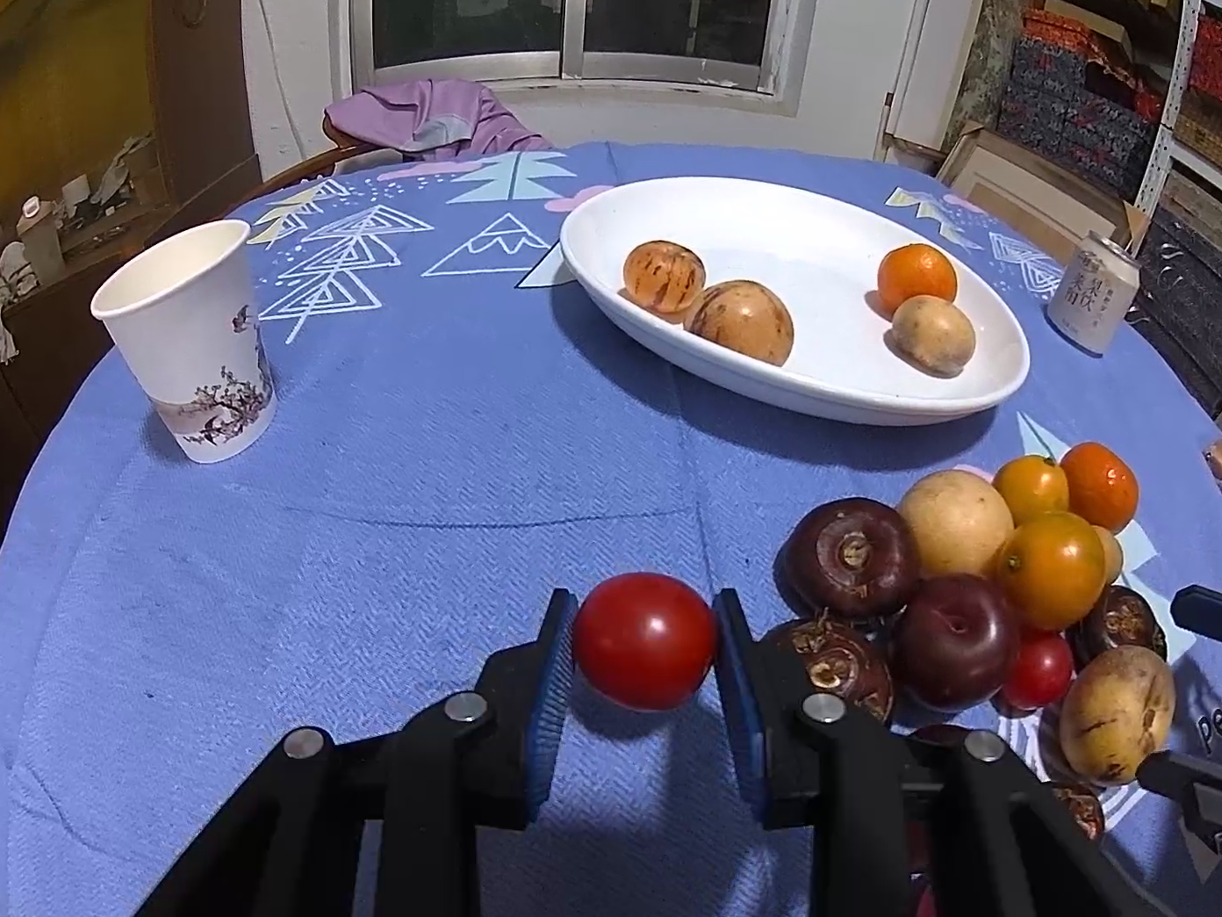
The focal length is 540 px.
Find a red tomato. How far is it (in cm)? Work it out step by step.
Location: (644, 639)
Endpoints: (577, 618), (712, 663)
Apparent span = sqrt((712 - 577)^2 + (663 - 618)^2) = 142 px
Actual span: about 2.9 cm
Depth = focal length * actual span / apparent span = 540 * 2.9 / 142 = 11.0 cm
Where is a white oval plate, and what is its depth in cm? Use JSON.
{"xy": [827, 396], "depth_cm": 17.4}
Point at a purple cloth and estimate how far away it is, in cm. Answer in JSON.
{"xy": [427, 115], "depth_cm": 78.3}
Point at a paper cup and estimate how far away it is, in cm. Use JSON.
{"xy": [190, 339], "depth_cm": 13.7}
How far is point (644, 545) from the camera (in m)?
0.169
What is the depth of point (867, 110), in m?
1.165
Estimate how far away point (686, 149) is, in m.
0.479
